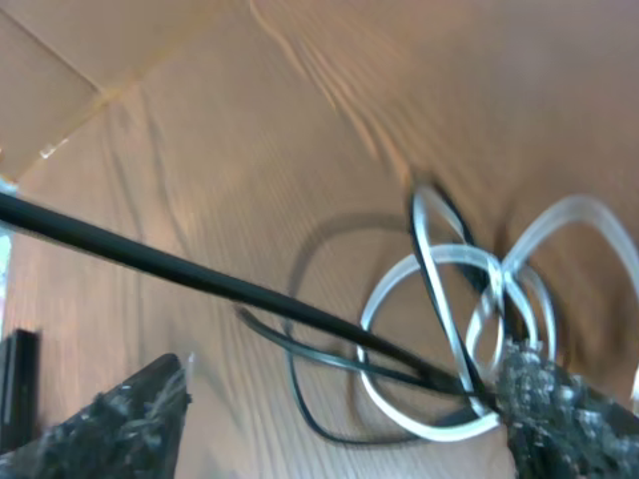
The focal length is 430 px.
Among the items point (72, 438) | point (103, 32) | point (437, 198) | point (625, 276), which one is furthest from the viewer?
point (103, 32)

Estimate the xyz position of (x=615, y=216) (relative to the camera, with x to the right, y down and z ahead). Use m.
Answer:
(0.164, -0.013, 0.233)

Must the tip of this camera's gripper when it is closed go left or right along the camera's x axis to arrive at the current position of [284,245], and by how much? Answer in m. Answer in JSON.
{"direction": "left", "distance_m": 0.030}

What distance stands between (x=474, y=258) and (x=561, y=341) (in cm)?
6.7

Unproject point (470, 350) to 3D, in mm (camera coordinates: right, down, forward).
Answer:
(84, 62, 238)

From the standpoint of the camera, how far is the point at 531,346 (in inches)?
8.83

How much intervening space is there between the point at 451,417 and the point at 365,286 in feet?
0.32

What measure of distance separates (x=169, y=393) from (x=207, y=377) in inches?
9.75

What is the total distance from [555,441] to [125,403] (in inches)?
2.93

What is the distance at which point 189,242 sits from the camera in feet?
1.34

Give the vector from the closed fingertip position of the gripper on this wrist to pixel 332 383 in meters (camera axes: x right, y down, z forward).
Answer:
(0.006, 0.056, 0.176)

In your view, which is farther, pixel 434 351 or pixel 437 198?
pixel 437 198

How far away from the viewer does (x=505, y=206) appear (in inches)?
10.56

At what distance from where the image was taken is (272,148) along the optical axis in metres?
0.41

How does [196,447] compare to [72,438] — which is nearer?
[72,438]

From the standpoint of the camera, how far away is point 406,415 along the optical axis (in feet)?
0.79

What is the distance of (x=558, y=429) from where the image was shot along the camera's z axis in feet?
0.24

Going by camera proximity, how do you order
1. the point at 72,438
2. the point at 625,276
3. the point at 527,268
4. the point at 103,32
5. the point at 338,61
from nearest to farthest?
the point at 72,438, the point at 625,276, the point at 527,268, the point at 338,61, the point at 103,32

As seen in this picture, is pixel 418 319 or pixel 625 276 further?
pixel 418 319

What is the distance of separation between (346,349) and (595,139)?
0.20 m

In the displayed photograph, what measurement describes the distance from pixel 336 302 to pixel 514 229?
0.407ft

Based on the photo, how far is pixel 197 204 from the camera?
43.1cm

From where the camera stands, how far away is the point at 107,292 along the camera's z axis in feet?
1.43

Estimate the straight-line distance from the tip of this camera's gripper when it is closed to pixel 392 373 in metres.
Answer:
0.17

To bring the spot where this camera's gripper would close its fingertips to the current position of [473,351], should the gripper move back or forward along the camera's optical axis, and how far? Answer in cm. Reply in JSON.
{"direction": "forward", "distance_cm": 14.2}

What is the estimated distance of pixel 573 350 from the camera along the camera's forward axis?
8.41 inches

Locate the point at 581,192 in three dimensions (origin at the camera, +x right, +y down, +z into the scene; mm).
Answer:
(154, -28, 249)
